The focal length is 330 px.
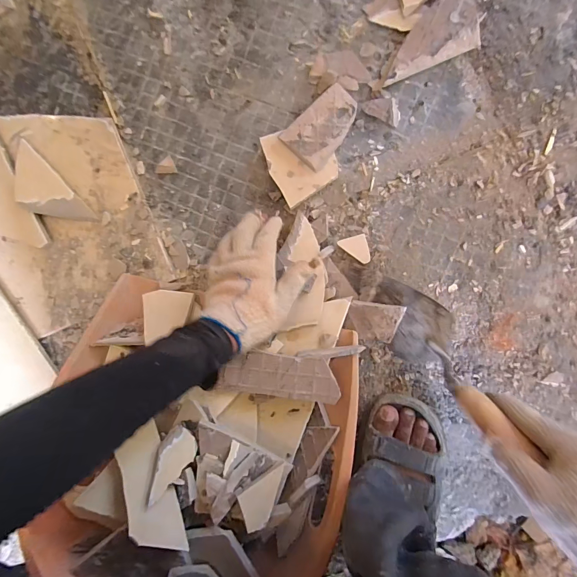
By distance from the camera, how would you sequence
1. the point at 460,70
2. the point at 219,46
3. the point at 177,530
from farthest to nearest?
the point at 219,46, the point at 460,70, the point at 177,530

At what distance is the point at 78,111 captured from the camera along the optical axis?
529mm

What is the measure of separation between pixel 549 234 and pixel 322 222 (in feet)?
0.979

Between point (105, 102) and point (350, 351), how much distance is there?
0.527 metres

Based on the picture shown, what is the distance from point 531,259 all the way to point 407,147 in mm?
222

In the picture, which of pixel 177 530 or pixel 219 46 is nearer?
pixel 177 530

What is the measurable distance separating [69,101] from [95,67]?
6.8 cm

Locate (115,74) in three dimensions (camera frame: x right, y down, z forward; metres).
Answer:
(-0.266, -0.329, 0.516)

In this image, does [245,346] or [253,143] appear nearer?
[245,346]

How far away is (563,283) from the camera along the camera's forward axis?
1.444 ft

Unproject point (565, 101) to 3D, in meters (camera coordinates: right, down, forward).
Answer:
(0.353, -0.238, 0.426)

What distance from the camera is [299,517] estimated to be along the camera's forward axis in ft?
1.406

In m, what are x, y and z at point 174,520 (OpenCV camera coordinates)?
(-0.119, 0.241, 0.348)

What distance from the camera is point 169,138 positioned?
50.5 cm

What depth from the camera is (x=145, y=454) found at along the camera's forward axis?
373 millimetres

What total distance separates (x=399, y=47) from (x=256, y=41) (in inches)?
7.92

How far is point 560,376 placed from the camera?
44.9 cm

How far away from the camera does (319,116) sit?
1.487 ft

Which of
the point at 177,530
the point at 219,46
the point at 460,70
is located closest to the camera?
the point at 177,530

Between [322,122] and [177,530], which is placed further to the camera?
[322,122]

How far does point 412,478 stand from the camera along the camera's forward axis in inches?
16.74

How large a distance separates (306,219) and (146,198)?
249 millimetres

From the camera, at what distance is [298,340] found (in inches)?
17.76
